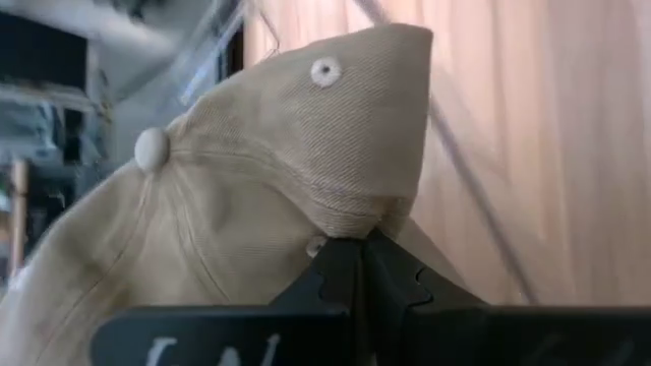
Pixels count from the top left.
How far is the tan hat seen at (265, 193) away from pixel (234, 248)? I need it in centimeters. 2.0 centimeters
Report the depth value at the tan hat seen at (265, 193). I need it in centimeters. 10.8 centimeters
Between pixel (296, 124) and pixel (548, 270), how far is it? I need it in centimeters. 13.1 centimeters
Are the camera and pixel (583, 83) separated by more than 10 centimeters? yes
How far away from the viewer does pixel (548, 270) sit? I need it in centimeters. 14.6 centimeters
